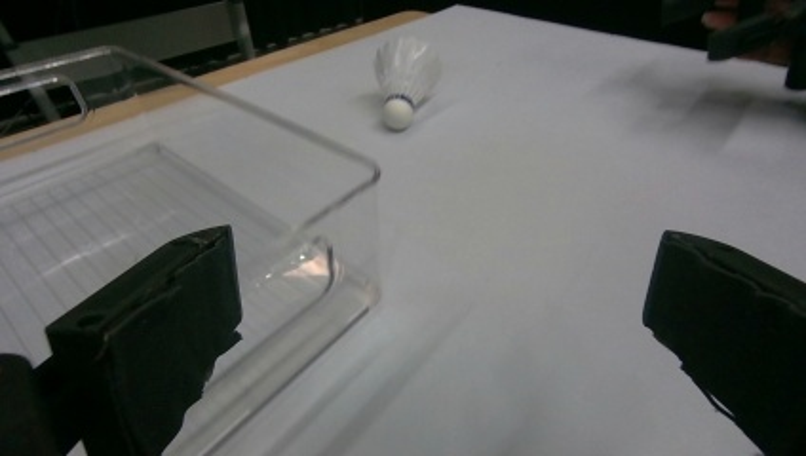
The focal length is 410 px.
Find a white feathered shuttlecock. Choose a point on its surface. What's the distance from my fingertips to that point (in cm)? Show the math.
Where the fingertips would meet: pixel (438, 255), depth ≈ 11.4 cm
White feathered shuttlecock: pixel (407, 59), depth ≈ 36.1 cm
Ahead = object depth - fingertip depth = 36.1 - 11.4 = 24.7 cm
Right of the fingertips ≈ -0.6 cm
Down from the fingertips ≈ -15.5 cm
Straight-line distance = √(ahead² + right² + down²) = √(24.7² + (-0.6)² + (-15.5)²) = 29.2 cm
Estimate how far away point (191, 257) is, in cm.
7.4
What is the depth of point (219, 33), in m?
1.558
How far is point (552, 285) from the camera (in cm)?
22.8
